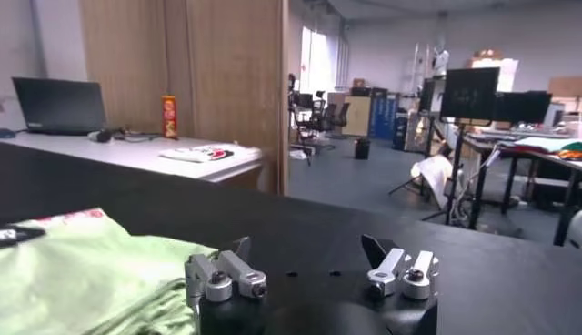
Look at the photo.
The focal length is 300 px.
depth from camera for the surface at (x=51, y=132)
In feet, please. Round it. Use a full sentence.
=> The range from the camera to the surface at (x=51, y=132) is 5 ft.
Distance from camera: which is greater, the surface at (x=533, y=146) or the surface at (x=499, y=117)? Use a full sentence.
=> Of the surface at (x=533, y=146) and the surface at (x=499, y=117), the one sitting further away is the surface at (x=499, y=117).
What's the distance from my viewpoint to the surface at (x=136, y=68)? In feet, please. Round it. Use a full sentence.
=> The surface at (x=136, y=68) is at a depth of 6 ft.
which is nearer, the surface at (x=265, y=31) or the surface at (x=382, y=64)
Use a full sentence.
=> Measured from the camera, the closer of the surface at (x=265, y=31) and the surface at (x=382, y=64) is the surface at (x=265, y=31).
